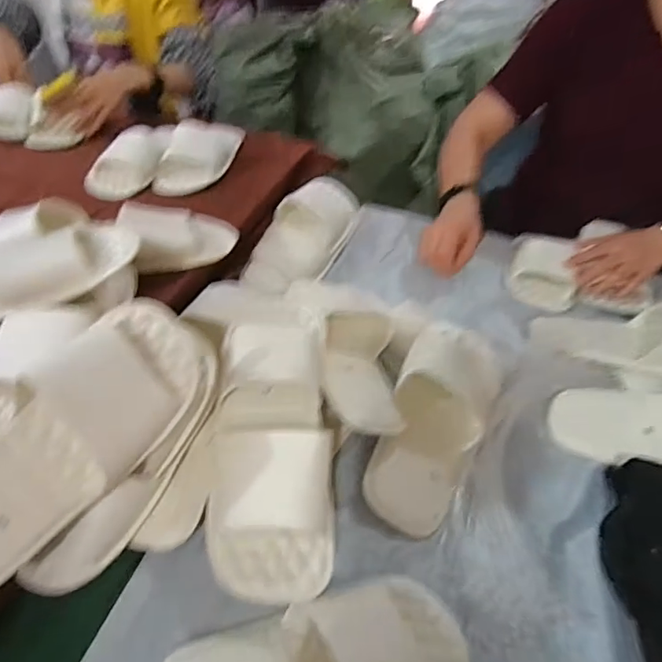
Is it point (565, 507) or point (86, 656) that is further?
point (565, 507)

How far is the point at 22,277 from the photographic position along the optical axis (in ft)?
1.45

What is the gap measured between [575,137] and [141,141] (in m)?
0.82

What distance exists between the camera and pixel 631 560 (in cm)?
49.1

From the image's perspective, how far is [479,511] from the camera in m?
0.52

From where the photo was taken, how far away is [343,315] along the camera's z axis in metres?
0.65

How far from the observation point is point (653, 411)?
62.8 centimetres

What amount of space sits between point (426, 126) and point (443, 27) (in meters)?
0.82

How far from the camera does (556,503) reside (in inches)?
21.31

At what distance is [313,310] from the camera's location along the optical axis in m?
0.59

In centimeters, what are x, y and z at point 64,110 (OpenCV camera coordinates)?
(-47.1, -38.7, 87.3)

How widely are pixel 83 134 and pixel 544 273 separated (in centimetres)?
81.4

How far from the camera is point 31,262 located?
441 mm

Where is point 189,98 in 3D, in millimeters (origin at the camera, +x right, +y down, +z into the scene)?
(-305, -492, 1092)

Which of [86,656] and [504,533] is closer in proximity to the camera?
[86,656]

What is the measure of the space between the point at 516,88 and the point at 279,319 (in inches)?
32.93

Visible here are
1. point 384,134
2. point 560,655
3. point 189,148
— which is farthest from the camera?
point 384,134

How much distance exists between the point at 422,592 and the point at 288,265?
1.611 ft

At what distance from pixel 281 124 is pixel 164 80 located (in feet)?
4.68

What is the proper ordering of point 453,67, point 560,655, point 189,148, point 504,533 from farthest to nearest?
point 453,67
point 189,148
point 504,533
point 560,655

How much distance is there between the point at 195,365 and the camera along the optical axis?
0.45 meters

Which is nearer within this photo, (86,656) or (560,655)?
(86,656)

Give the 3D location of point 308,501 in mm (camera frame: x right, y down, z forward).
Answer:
(-21, 148, 434)
